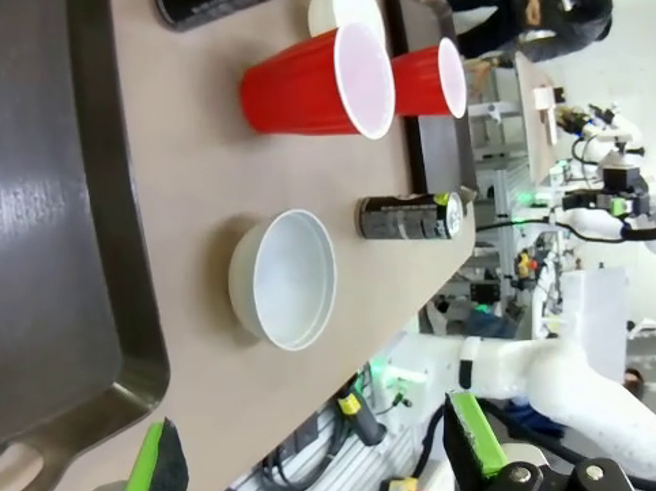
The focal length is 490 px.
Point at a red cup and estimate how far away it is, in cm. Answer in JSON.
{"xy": [327, 85], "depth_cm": 34.4}
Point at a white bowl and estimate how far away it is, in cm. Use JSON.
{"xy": [282, 267], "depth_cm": 45.0}
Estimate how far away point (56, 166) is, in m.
0.279
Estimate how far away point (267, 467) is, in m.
0.670
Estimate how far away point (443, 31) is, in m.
0.820
